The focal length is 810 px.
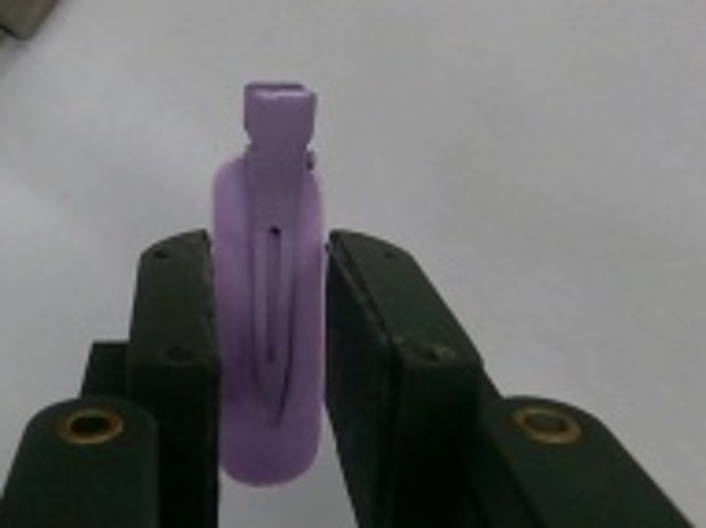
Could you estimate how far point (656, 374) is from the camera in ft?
0.499

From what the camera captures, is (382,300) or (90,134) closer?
(382,300)

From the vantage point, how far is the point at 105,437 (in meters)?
0.066

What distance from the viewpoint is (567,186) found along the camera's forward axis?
156 millimetres

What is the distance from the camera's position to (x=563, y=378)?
0.497 feet

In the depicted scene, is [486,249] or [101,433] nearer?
[101,433]

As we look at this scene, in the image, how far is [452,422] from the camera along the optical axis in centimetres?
7.6

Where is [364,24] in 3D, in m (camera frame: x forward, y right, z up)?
(0.159, 0.002, 0.047)

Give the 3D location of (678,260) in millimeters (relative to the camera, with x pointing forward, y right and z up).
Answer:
(155, 56, 1)

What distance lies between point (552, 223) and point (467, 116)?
0.025 metres

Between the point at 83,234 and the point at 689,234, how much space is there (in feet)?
0.366

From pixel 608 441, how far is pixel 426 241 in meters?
0.082

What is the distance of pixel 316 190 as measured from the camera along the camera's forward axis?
89 mm

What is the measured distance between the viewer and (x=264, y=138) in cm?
8.6

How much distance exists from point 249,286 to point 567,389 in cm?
8.2

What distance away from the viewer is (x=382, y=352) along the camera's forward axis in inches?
3.01

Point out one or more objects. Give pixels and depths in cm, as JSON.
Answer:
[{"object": "purple clip", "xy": [271, 300], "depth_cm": 8.8}]
